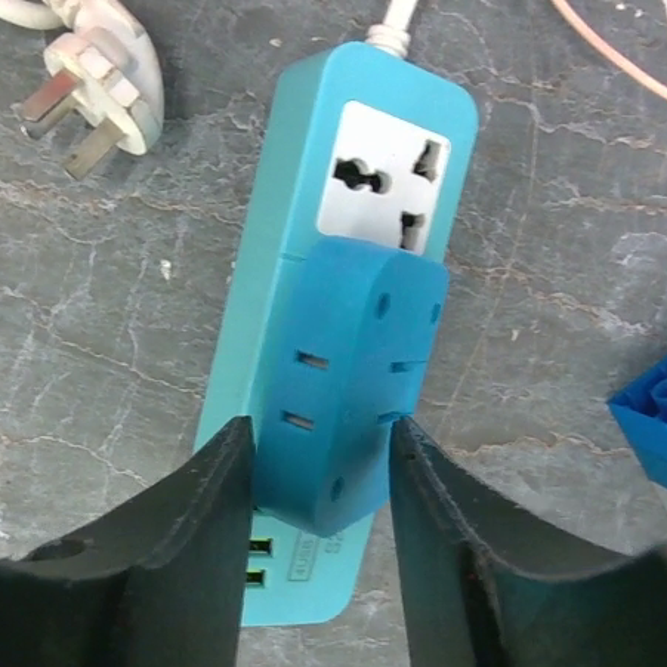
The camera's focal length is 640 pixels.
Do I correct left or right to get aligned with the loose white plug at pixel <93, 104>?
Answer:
left
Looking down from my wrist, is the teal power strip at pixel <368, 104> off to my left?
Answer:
no
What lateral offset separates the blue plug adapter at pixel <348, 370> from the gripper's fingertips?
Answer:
right 0.006 metres
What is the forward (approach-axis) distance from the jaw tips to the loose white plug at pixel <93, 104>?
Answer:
0.074 metres
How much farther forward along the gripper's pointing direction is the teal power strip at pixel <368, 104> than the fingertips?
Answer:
0.060 metres
